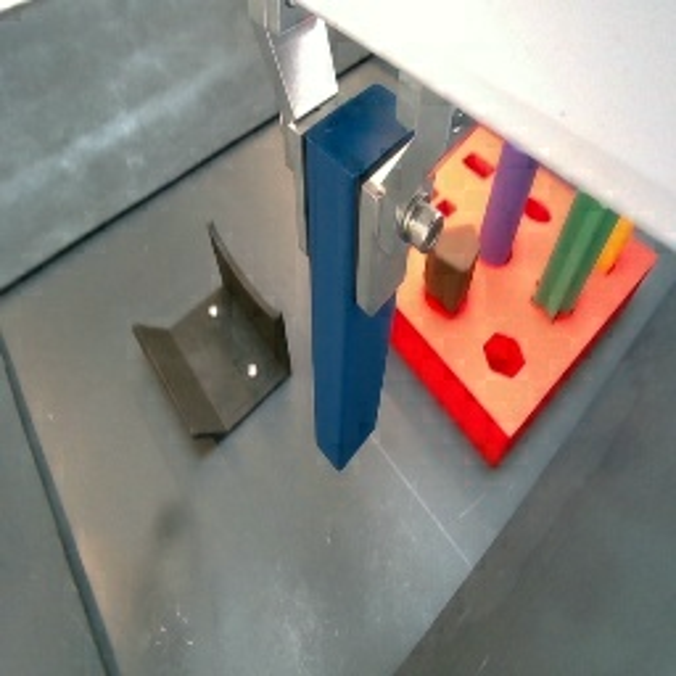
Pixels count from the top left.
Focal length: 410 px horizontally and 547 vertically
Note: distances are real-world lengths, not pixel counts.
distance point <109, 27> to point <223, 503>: 470mm
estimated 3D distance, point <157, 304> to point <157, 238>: 83mm
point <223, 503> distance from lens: 363mm
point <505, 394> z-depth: 341mm
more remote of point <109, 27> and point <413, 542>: Point <109, 27>
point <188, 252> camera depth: 499mm
